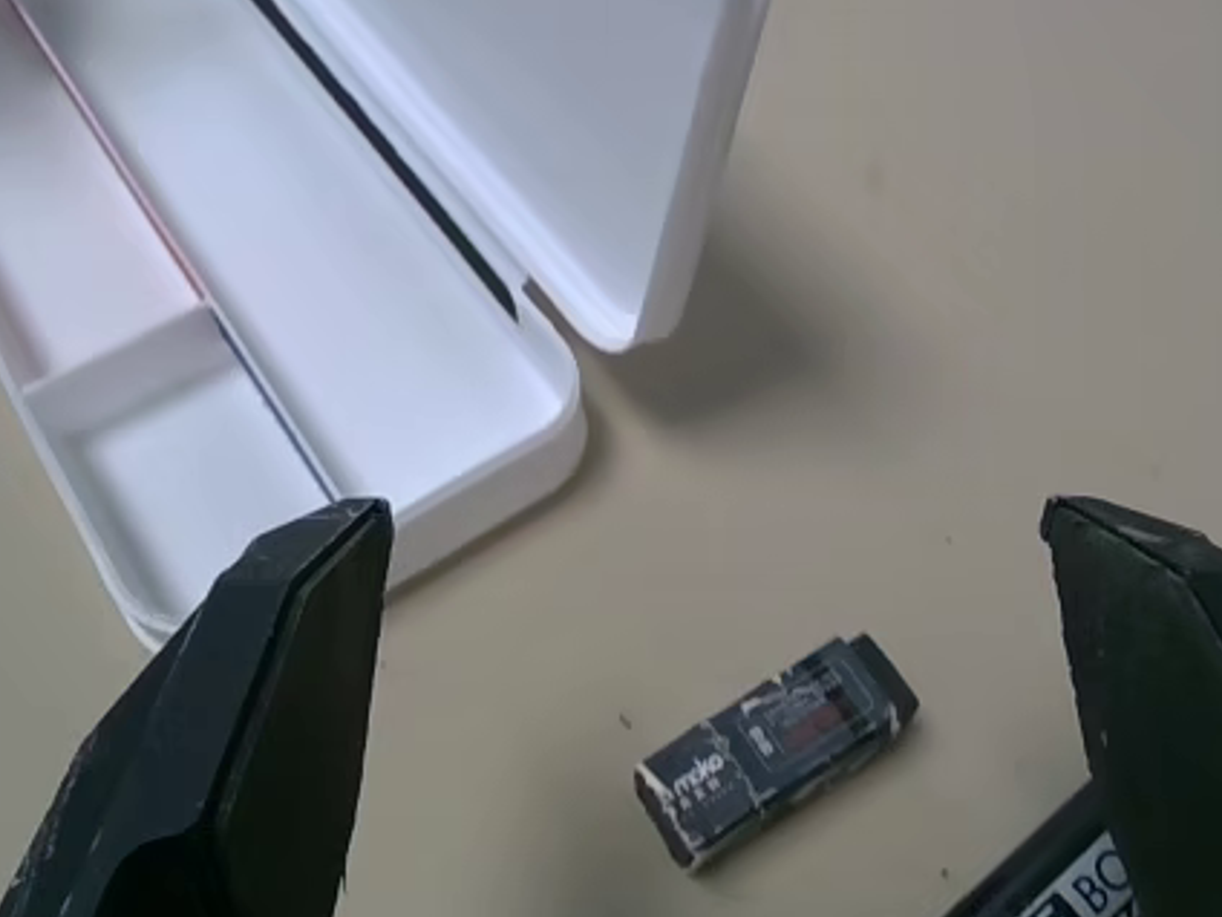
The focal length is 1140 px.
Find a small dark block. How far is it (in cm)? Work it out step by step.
Pixel: (773, 742)
Edge pixels: (655, 825), (892, 670)
Size in the image = √((892 − 655)² + (825 − 670)²) = 283 px
Physical size ≈ 4.3 cm
Depth = focal length × physical size / size in the image = 1140 × 4.3 / 283 = 17.3 cm
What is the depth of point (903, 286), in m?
0.225
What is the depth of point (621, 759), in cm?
17.5
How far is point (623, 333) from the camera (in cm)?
19.3
